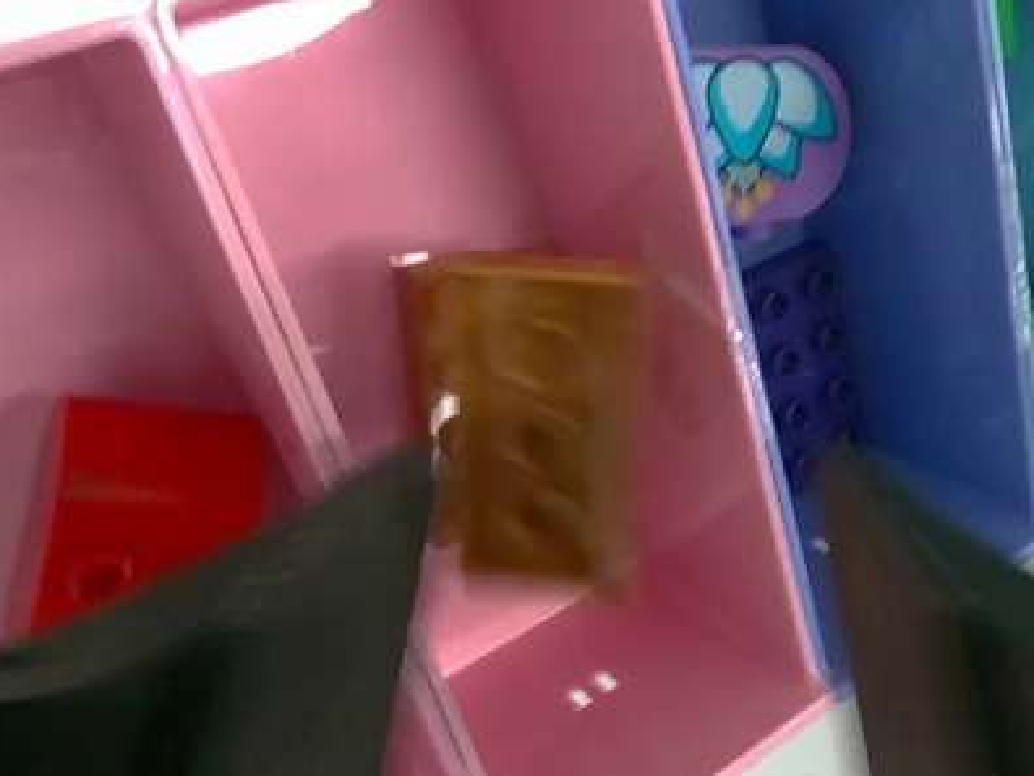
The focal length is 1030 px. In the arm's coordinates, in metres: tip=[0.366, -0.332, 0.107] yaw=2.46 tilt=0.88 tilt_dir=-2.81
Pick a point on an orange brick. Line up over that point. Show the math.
Orange brick: pixel (528, 414)
Spot straight below the gripper: (445, 382)
Gap right in the picture ≈ 0.014 m
Gap up in the picture ≈ -0.006 m
Picture right, in the arm's axes = (cos(yaw), sin(yaw)) = (cos(2.46), sin(2.46)) = (-0.777, 0.630)
Picture up, in the arm's axes = (-sin(yaw), cos(yaw)) = (-0.630, -0.777)
Move = gap right · picture right + gap up · picture up = 0.014 · (-0.777, 0.630) + (-0.006) · (-0.630, -0.777) = (-0.007, 0.013) m
New position = tip + move = (0.366, -0.332) + (-0.007, 0.013) = (0.359, -0.319) m
Distance to move = √((-0.007)² + 0.013²) = 0.015 m
Lined up to begin with (within 0.02 m)? 0.015 < 0.02, so yes
